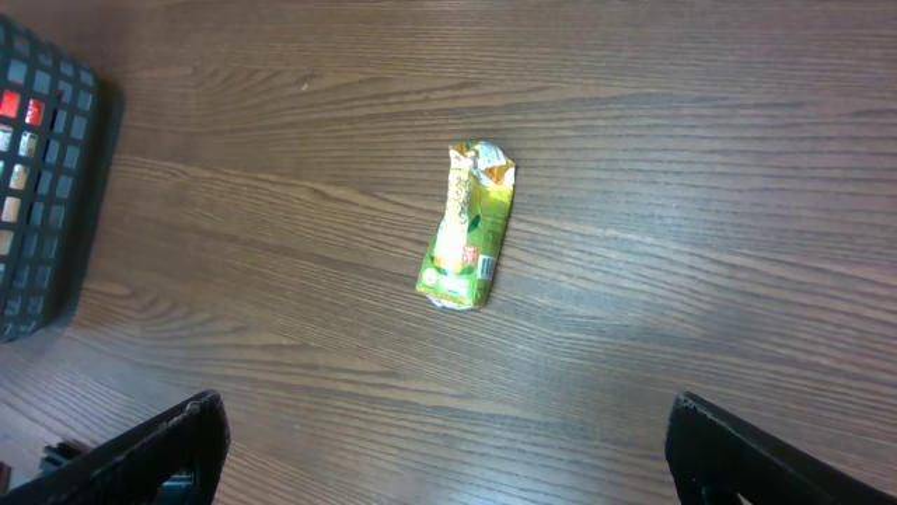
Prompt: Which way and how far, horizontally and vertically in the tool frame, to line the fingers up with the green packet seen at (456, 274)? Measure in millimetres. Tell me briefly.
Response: Shift 8 mm right and 100 mm down.

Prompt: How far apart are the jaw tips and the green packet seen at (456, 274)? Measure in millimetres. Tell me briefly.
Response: Around 276 mm, I'd say.

